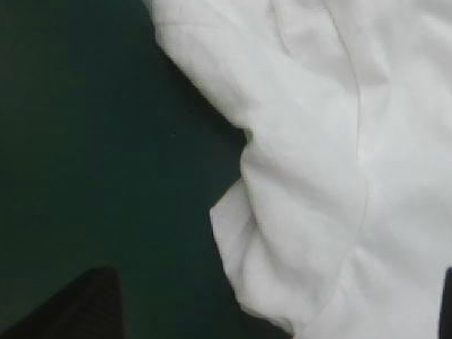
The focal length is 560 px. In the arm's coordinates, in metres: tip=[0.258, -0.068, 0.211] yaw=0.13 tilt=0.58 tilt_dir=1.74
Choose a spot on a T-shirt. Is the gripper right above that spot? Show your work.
T-shirt: pixel (431, 78)
Where the gripper would land: (291, 294)
Gap right in the image ≈ 0.069 m
Gap up in the image ≈ 0.097 m
Image right, in the arm's axes = (cos(yaw), sin(yaw)) = (cos(0.13), sin(0.13)) = (0.992, 0.130)
Image up, in the arm's axes = (-sin(yaw), cos(yaw)) = (-0.130, 0.992)
Move = gap right × image right + gap up × image up = 0.069 × (0.992, 0.130) + 0.097 × (-0.130, 0.992) = (0.056, 0.105) m
Target = tip + move = (0.258, -0.068) + (0.056, 0.105) = (0.314, 0.037) m
Length of the move = √(0.056² + 0.105²) = 0.119 m
Lined up (within 0.02 m)? 0.119 ≥ 0.02, so no
